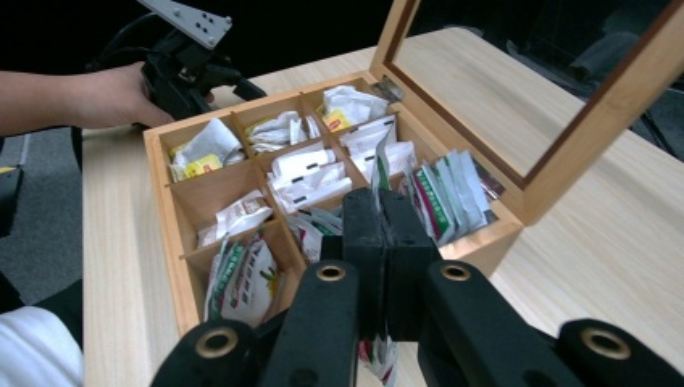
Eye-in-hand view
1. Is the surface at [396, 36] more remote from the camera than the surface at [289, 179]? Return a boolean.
true
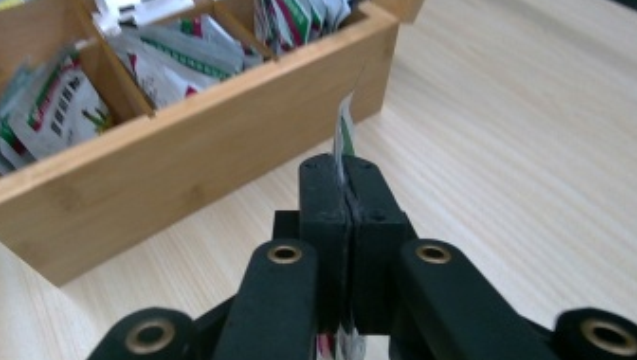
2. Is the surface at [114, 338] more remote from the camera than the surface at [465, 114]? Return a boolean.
false
